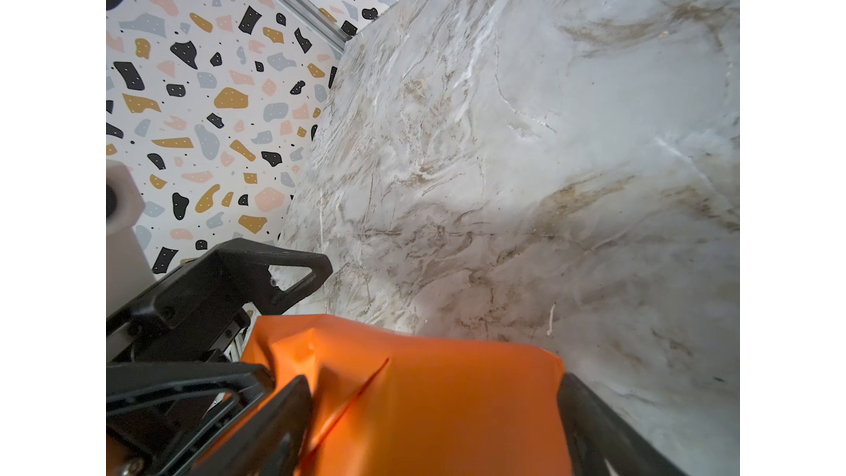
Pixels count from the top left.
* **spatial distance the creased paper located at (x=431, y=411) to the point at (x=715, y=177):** 0.169 meters
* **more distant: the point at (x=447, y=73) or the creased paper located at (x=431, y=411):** The point at (x=447, y=73)
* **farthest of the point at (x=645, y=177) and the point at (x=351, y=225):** The point at (x=351, y=225)
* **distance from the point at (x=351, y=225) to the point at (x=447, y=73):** 0.224 meters
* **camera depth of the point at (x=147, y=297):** 0.160 meters
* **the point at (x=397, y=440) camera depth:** 0.076 meters
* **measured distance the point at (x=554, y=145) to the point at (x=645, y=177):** 0.063 meters
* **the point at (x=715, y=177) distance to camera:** 0.126 meters
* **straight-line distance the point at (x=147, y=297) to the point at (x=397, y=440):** 0.174 meters
